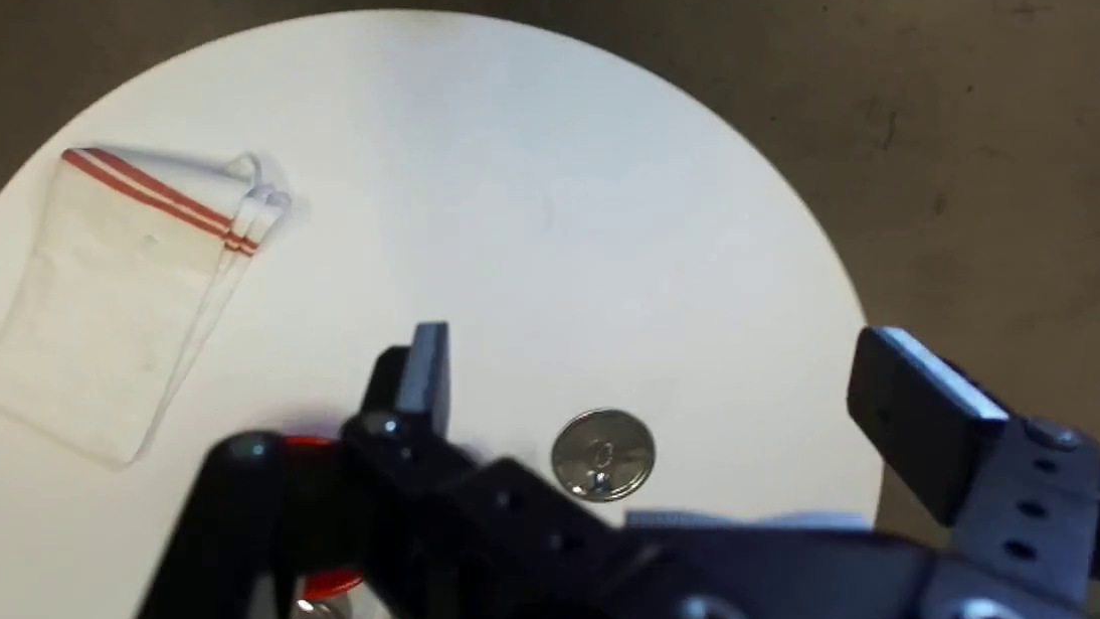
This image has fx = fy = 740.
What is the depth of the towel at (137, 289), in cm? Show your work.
True span ≈ 16.1 cm
Edge pixels: (36, 238), (212, 328)
Span in the image = √((212 − 36)² + (328 − 238)²) = 198 px
Distance from the camera = focal length × true span ÷ span in the image = 740 × 16.1 ÷ 198 = 60.2 cm
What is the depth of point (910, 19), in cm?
126.2
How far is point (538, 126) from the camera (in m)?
0.605
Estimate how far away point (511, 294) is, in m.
0.641
